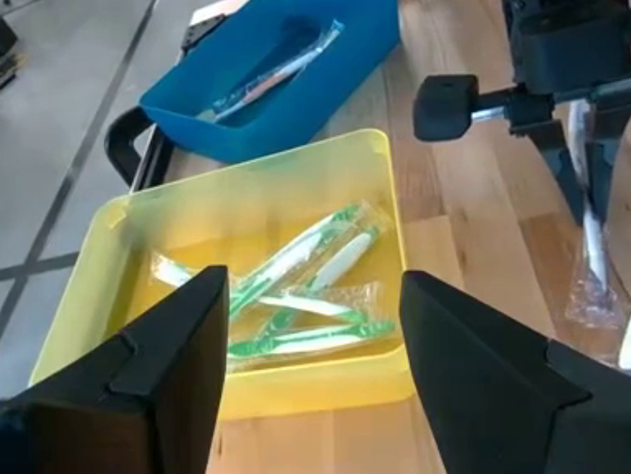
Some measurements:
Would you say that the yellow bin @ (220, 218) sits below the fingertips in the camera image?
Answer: no
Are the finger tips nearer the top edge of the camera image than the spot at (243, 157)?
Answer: no
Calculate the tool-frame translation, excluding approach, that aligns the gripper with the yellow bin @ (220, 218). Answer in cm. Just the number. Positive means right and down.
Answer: [-5.4, 11.2]
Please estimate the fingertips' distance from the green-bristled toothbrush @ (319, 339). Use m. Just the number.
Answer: 0.249
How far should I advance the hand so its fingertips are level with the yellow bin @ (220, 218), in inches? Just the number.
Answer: 13.4
